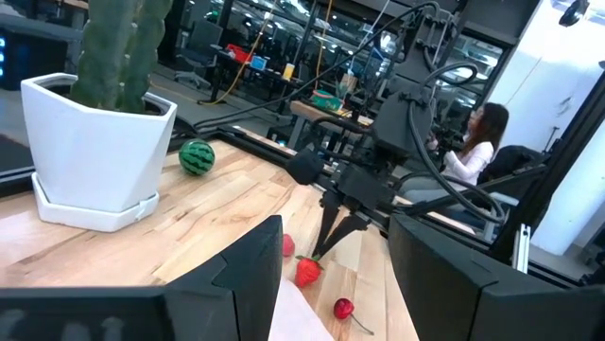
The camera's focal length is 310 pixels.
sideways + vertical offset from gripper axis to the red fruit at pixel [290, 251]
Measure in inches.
1.3 in left, 7.6 in down
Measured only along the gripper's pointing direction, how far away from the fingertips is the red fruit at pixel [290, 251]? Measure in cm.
27.0 cm
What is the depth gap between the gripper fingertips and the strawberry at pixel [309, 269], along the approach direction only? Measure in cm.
22.0 cm
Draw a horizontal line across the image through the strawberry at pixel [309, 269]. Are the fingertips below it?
no
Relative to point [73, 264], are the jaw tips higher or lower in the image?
higher
